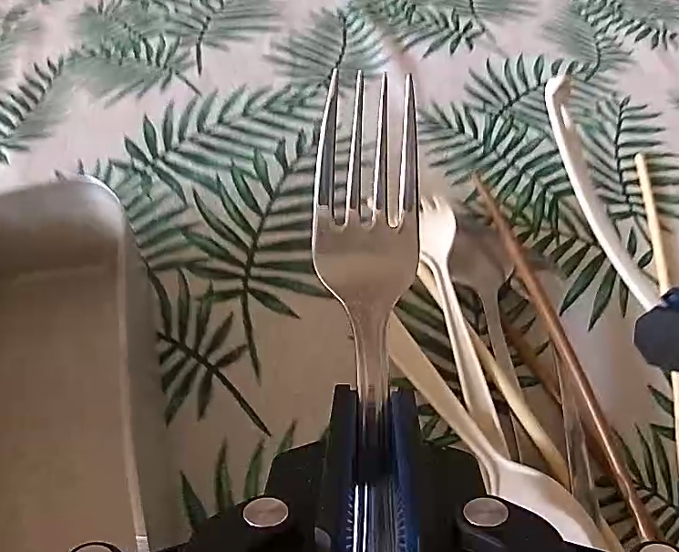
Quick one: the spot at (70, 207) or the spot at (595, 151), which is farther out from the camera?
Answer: The spot at (595, 151) is more distant.
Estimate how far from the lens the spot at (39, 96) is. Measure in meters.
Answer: The spot at (39, 96) sits about 0.322 meters away.
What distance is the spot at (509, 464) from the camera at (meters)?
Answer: Its depth is about 0.181 meters.
